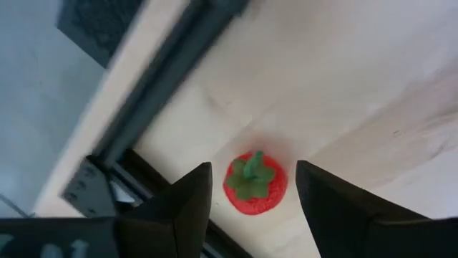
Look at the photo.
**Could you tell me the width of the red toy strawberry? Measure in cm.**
3.7

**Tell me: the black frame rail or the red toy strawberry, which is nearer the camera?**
red toy strawberry

